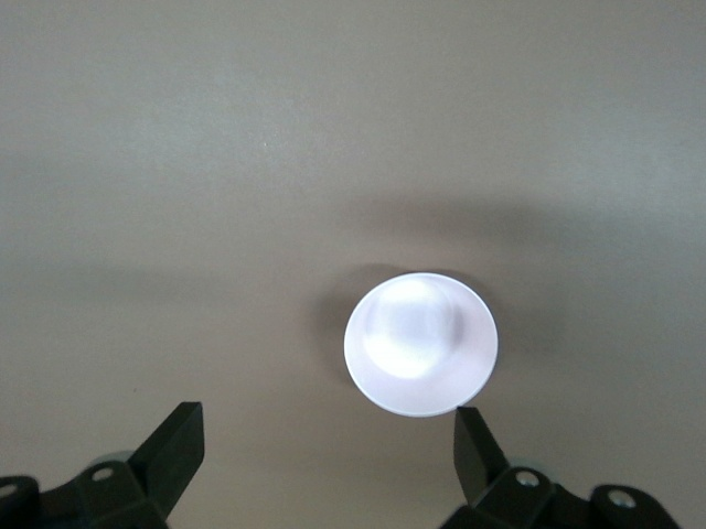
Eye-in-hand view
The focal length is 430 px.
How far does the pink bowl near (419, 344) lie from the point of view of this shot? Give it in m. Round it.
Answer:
The camera is 0.37 m from the pink bowl near (419, 344).
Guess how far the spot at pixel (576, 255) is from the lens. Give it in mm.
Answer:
350 mm from the camera.
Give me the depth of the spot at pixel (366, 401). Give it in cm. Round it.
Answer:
Its depth is about 38 cm.
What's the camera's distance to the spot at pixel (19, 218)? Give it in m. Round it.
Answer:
The spot at pixel (19, 218) sits about 0.36 m away.
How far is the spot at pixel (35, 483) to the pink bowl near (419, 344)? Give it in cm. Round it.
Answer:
Around 29 cm, point to point.
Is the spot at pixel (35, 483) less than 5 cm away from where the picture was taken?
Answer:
No
